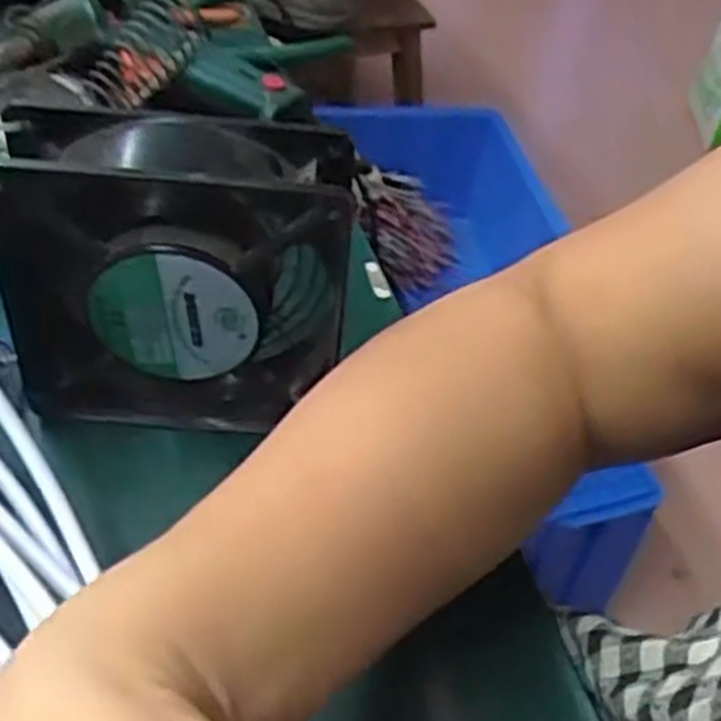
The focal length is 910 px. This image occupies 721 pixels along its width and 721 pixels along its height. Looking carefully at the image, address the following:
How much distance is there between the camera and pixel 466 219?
53.92 inches

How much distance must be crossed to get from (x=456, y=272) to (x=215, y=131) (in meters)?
1.036

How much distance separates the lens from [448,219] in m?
1.324

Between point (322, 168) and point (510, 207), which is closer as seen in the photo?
point (322, 168)

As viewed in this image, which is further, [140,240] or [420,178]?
[420,178]

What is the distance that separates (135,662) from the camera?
6.48 inches

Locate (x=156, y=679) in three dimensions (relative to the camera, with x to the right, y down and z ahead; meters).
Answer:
(-0.037, 0.057, 0.163)

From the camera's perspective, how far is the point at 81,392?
0.356 meters

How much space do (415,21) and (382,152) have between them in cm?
29.3

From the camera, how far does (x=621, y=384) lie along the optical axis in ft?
0.888

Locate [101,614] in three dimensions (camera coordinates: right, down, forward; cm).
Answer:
(-5.0, 4.9, 17.4)

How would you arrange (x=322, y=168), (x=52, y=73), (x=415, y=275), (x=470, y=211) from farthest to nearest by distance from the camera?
1. (x=470, y=211)
2. (x=415, y=275)
3. (x=52, y=73)
4. (x=322, y=168)

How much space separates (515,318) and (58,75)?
0.331 metres

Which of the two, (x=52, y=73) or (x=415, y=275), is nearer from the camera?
(x=52, y=73)

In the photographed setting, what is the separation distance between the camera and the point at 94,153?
298 mm

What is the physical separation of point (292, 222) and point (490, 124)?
3.710ft

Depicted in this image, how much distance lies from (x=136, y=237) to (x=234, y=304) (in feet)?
0.130

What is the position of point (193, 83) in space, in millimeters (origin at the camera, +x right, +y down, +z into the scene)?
(-93, -153, 508)

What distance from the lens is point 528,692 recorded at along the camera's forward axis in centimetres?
29.7

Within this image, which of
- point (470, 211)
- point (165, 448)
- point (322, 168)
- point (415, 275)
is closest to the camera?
point (322, 168)

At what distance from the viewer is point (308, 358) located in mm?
365

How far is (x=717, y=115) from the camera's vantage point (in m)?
2.152

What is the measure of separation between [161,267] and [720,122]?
2.112 m
